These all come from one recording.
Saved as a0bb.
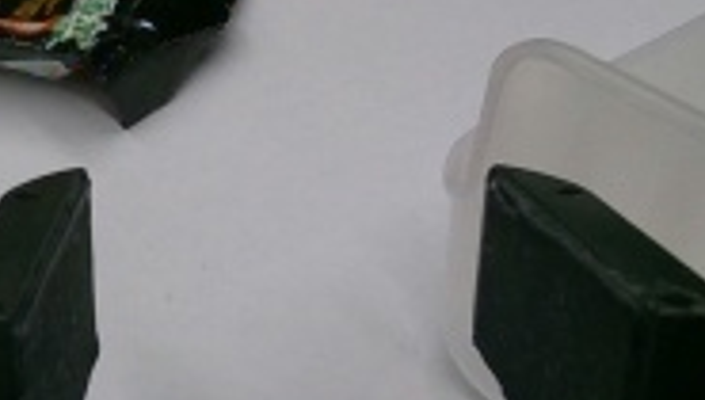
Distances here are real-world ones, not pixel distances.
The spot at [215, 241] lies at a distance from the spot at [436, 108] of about 0.093 m.
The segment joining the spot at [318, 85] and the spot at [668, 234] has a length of 0.173 m.
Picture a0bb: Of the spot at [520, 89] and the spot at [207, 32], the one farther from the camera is the spot at [207, 32].
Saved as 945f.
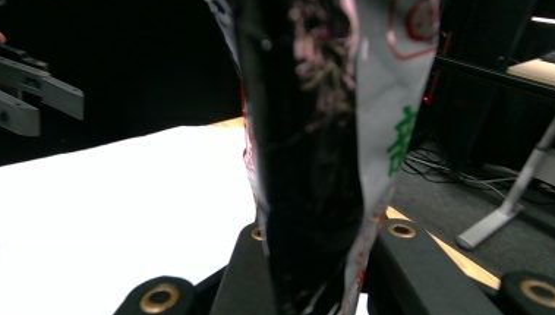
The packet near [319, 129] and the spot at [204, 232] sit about 0.407 m from each other.
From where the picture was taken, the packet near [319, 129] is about 0.039 m away.
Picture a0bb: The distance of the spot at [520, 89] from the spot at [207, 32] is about 0.176 m.
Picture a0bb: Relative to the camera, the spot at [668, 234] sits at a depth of 0.123 m.
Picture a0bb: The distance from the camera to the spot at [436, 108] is 0.276 m.
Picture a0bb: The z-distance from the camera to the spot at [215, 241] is 0.221 m.
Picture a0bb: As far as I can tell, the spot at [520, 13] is 0.329 m from the camera.
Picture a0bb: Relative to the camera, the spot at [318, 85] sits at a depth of 0.281 m.
